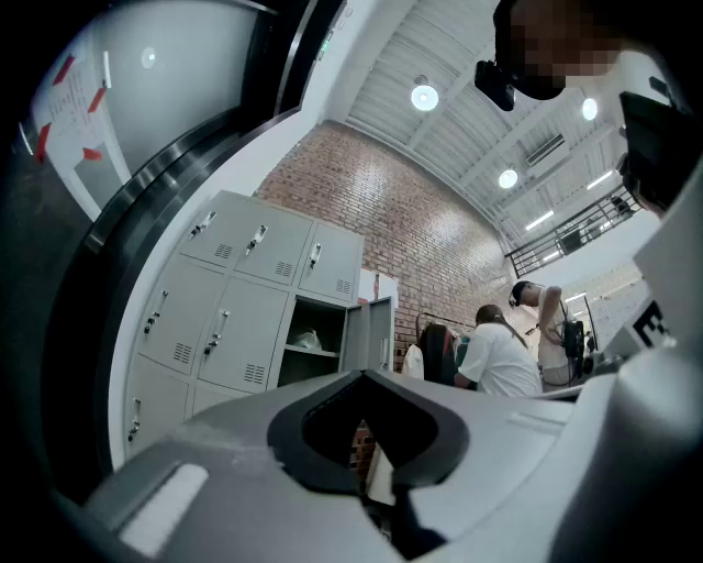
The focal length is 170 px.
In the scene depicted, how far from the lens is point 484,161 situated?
3.075 metres

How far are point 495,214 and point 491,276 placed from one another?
310.8 centimetres

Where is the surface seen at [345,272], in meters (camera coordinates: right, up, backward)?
(-0.046, 0.058, -0.843)

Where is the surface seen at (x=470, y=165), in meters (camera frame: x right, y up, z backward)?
(3.092, 3.143, -3.319)

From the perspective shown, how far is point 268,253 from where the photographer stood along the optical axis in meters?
0.710

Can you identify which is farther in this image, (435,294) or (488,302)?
(488,302)

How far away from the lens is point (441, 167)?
3536 mm

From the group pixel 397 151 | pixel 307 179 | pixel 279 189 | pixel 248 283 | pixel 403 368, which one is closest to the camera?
pixel 248 283

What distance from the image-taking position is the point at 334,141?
7.316 feet

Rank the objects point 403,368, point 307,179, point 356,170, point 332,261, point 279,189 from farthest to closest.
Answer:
1. point 356,170
2. point 307,179
3. point 279,189
4. point 403,368
5. point 332,261

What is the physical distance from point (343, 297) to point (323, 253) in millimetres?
250

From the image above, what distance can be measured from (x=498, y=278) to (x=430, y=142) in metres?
3.513

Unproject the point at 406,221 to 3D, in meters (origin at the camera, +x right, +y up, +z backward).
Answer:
(0.672, 0.792, -1.995)

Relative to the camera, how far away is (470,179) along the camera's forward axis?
353.5 centimetres

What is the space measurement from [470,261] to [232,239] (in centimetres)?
300.6

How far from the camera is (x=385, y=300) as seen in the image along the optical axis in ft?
2.062

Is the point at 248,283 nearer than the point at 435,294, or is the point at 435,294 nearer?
the point at 248,283

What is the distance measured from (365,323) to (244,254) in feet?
2.006

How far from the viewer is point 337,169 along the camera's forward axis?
6.206 feet

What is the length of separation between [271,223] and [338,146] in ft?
7.683

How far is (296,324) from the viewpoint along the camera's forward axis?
86.8 centimetres

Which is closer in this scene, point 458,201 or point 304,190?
point 304,190

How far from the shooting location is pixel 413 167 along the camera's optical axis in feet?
9.898
